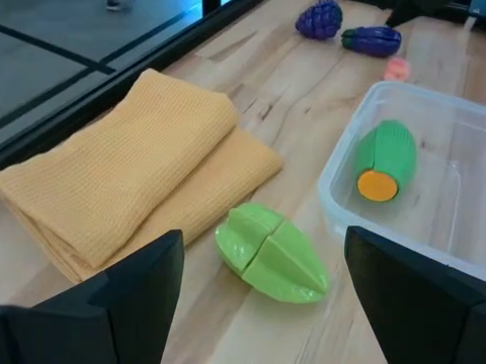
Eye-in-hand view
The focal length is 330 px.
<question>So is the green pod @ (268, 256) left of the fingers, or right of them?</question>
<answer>right</answer>
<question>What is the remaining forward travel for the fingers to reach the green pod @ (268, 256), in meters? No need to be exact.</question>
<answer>0.08</answer>
